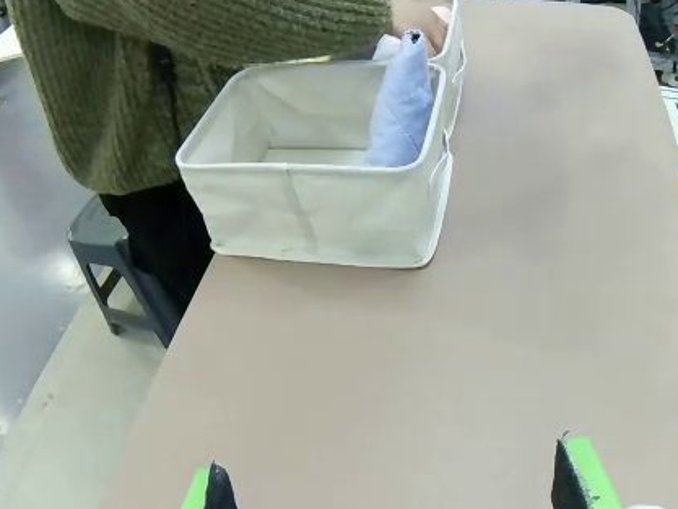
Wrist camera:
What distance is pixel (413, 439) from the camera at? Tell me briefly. 0.522 m or so.
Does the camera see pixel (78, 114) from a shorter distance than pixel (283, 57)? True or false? False.
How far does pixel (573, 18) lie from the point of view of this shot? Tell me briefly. I'd say 1.022 m.
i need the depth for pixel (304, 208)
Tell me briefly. I'd estimate 0.630 m.
